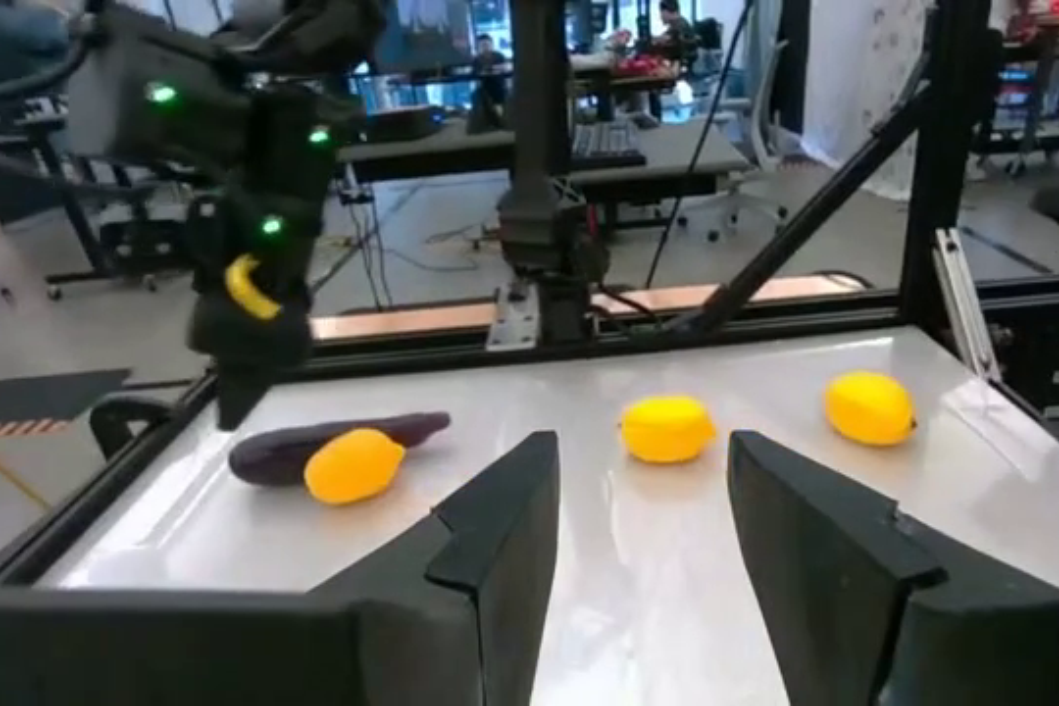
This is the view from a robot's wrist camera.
Prompt: How much jaw opening does the plump orange-yellow lemon-shaped toy fruit at 353,467 require (inches)?
Response: 2.7 inches

